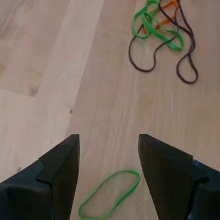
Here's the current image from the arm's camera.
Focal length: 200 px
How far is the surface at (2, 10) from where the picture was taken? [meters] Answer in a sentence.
From the viewpoint of this photo, the surface at (2, 10) is 0.257 meters away.

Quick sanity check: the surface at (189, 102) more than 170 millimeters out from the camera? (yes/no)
yes

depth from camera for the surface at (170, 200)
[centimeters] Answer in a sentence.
From where the picture was taken, the surface at (170, 200) is about 7.8 centimeters away.

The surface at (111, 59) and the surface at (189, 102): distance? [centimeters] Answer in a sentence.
The straight-line distance between the surface at (111, 59) and the surface at (189, 102) is 11.5 centimeters.

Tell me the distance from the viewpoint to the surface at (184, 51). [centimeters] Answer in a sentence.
Looking through the camera, the surface at (184, 51) is about 29.1 centimeters away.

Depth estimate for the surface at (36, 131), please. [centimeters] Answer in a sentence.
The distance from the camera to the surface at (36, 131) is 21.5 centimeters.

